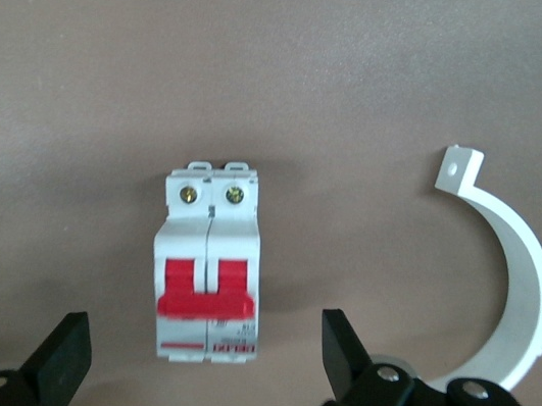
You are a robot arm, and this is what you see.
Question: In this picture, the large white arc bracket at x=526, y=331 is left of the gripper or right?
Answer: Right!

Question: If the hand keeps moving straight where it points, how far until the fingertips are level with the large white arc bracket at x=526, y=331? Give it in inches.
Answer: The large white arc bracket at x=526, y=331 is 0.7 in ahead.

